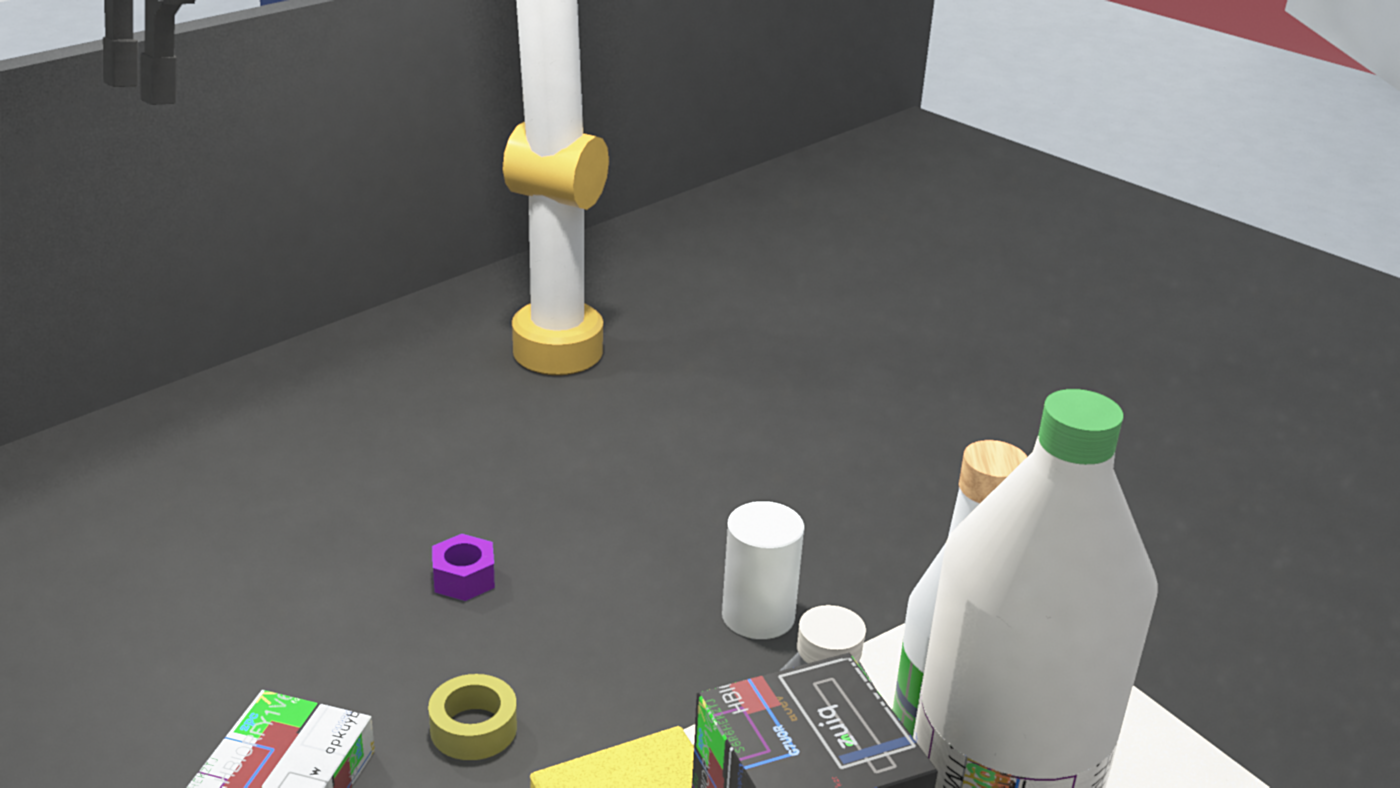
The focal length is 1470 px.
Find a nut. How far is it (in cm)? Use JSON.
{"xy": [463, 567], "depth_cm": 93.4}
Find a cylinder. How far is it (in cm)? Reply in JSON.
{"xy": [762, 569], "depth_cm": 88.8}
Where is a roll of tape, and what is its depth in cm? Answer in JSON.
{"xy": [478, 734], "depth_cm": 81.2}
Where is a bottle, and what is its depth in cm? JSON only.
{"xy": [1040, 616], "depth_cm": 57.9}
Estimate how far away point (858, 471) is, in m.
1.08
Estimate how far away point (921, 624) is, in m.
0.72
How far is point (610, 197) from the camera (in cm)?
141.8
